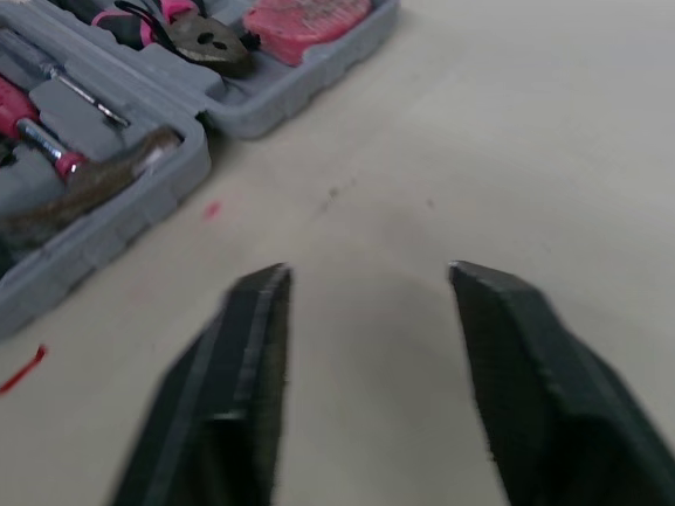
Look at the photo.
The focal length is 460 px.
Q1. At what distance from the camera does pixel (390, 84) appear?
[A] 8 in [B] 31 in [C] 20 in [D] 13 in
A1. A

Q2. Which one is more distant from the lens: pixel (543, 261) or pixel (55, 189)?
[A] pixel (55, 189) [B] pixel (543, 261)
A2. A

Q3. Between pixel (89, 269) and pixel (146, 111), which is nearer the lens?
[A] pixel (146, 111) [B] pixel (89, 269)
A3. B

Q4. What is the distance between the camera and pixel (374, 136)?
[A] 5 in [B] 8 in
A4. B

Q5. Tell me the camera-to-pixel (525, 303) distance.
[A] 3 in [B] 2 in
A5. A

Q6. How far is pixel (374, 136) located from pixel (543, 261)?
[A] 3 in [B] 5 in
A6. A

